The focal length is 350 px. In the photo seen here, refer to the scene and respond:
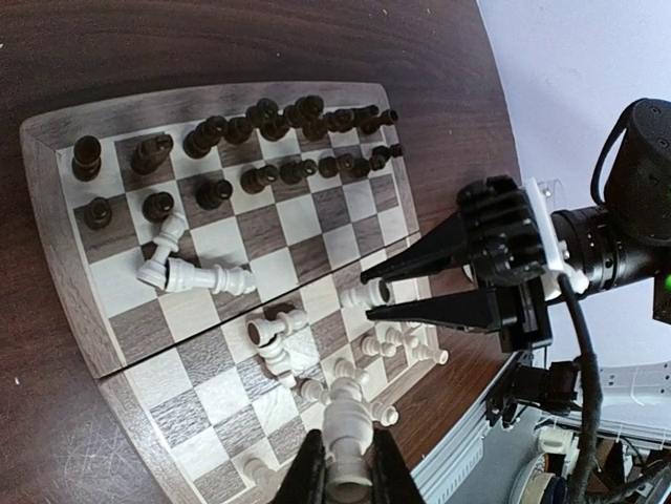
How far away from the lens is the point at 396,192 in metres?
0.308

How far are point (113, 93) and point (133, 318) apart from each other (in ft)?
0.455

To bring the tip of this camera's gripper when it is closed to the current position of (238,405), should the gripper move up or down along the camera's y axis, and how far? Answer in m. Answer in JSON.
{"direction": "down", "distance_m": 0.039}

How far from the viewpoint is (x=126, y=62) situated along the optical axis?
0.173 meters

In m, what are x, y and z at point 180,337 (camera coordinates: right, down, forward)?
(-0.094, 0.043, 0.184)

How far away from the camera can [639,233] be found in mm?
150

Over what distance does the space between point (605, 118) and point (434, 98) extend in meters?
0.372

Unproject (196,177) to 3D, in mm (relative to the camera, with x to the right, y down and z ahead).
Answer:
(-87, -49, 190)

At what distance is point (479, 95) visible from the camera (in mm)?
488

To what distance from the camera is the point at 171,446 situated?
17.5 cm

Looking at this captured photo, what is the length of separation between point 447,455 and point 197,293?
41.6 centimetres

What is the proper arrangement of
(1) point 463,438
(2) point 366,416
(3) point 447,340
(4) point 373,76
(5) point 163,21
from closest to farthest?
(2) point 366,416
(5) point 163,21
(4) point 373,76
(3) point 447,340
(1) point 463,438

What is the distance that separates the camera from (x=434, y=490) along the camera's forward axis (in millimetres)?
412

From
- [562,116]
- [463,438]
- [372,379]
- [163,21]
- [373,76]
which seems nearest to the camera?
[163,21]

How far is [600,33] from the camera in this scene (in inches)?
17.13

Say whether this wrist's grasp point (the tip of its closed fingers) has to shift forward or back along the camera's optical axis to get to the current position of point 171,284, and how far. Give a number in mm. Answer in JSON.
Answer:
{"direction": "forward", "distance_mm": 73}

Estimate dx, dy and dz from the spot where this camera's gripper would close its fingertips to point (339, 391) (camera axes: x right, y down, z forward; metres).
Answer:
(-0.003, -0.007, 0.027)

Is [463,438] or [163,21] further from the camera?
[463,438]

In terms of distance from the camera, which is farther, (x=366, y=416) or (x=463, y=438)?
(x=463, y=438)

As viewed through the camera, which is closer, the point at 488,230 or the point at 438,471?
the point at 488,230

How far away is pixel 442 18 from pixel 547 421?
897mm

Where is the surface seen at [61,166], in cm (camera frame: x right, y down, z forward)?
(-14.6, -4.9, 13.7)

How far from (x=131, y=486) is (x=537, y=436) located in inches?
35.37

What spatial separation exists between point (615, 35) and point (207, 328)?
29.80 inches

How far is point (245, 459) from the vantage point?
209mm

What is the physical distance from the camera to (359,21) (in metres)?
0.311

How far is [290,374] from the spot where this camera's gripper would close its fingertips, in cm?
12.9
